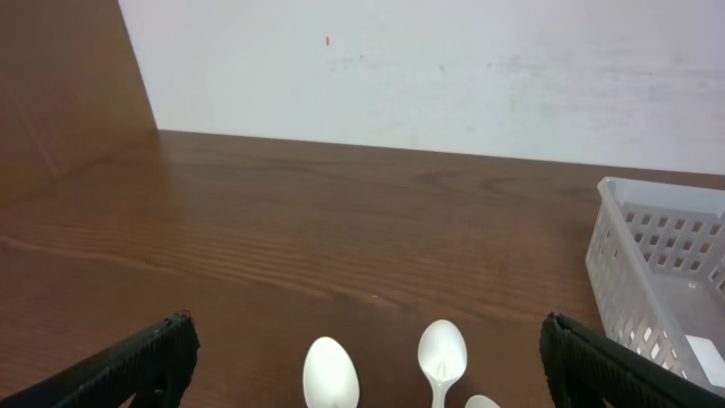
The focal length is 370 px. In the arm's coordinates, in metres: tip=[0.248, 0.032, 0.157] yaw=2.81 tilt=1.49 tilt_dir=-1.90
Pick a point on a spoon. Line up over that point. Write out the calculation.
Spoon: pixel (442, 347)
Where the gripper would land: below the image
Offset right in the image ~ 0.062 m
Offset up in the image ~ 0.122 m
Image right, in the arm's axes = (cos(yaw), sin(yaw)) = (cos(2.81), sin(2.81)) = (-0.946, 0.326)
Image up, in the arm's axes = (-sin(yaw), cos(yaw)) = (-0.326, -0.946)
Move = offset right * image right + offset up * image up = 0.062 * (-0.946, 0.326) + 0.122 * (-0.326, -0.946) = (-0.098, -0.095) m
Goal = tip + move = (0.248, 0.032) + (-0.098, -0.095) = (0.150, -0.063) m
Distance to move = sqrt((-0.098)**2 + (-0.095)**2) = 0.136 m
Lined up before moving (within 0.02 m)? 0.136 >= 0.02, so no
